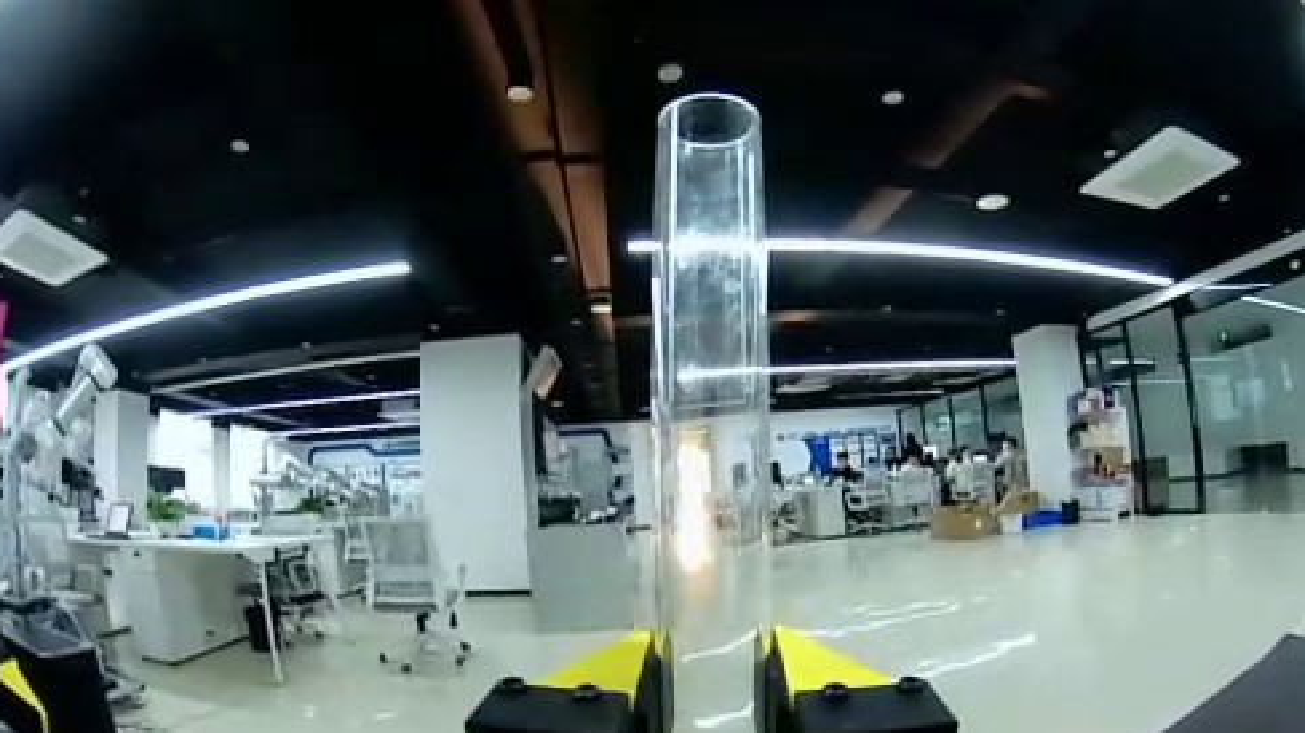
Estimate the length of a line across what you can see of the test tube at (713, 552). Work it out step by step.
Physical size ≈ 1.9 cm
Edges: (659, 552), (768, 552)
Apparent size = 768 - 659 = 109 px
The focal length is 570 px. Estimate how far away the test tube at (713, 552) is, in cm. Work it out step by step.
Distance from the camera = focal length * physical size / apparent size = 570 * 1.9 / 109 = 9.9 cm
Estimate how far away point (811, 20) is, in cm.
217.9
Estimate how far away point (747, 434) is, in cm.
9.5
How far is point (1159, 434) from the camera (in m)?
4.544
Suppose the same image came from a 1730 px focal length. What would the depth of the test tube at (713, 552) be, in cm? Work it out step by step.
Distance from the camera = focal length * physical size / apparent size = 1730 * 1.9 / 109 = 30.2 cm
